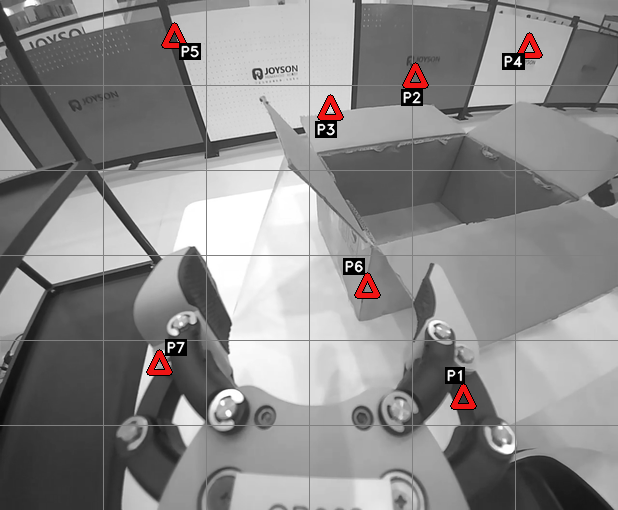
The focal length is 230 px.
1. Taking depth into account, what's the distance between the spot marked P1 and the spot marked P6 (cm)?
around 21cm
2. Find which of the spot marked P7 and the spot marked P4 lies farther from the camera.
the spot marked P4
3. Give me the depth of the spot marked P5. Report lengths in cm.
around 162cm
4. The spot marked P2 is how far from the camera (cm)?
around 237cm
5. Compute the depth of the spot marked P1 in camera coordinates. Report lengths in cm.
around 8cm
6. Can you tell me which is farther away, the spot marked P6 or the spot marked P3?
the spot marked P3
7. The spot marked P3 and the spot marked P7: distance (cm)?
around 278cm
